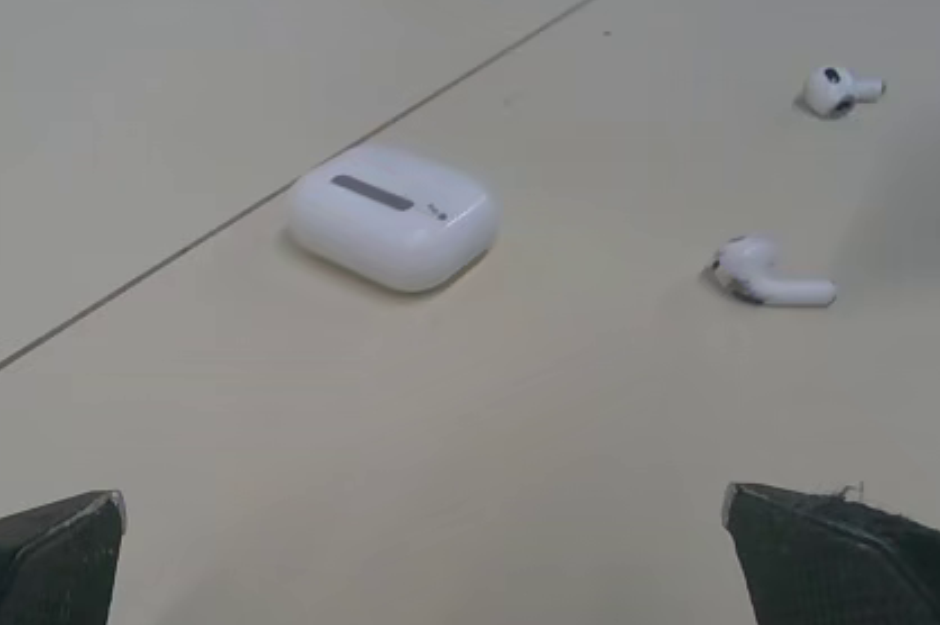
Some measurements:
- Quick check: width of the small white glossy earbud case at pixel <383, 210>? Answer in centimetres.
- I'd estimate 5.1 centimetres.
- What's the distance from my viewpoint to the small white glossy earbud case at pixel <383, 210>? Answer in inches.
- I'd estimate 8.8 inches.
